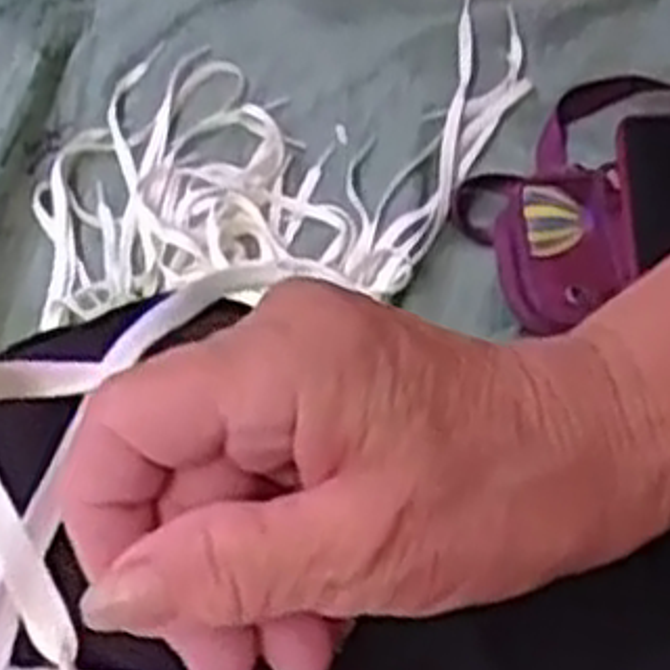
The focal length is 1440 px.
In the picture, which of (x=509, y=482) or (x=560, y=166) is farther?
(x=560, y=166)

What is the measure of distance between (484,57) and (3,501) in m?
0.714

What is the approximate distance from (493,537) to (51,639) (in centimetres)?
9.1

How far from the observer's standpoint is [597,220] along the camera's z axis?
0.875 metres

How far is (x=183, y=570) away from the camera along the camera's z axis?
0.883 feet

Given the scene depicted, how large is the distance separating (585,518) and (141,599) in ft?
0.277

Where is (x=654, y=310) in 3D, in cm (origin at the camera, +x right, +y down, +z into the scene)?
(6.4, -0.5, 28.4)

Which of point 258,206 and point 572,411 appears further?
point 258,206

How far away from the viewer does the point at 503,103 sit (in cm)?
93.7

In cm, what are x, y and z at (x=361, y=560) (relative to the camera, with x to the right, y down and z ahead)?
(0.5, 4.0, 25.8)

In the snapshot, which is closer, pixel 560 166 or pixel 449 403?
pixel 449 403

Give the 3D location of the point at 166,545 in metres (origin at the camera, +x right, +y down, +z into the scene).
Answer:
(-0.031, 0.039, 0.270)

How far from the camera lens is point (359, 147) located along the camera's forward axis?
3.025 feet

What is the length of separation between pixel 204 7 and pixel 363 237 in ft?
0.704

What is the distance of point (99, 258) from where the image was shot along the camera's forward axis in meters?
0.894

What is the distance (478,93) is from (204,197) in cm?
19.3

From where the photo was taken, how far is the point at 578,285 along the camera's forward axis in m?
0.832

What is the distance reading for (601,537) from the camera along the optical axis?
0.273m

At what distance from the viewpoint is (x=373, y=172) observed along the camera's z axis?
91.4 centimetres

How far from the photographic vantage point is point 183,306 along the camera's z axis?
37.7 cm

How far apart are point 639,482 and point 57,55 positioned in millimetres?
745
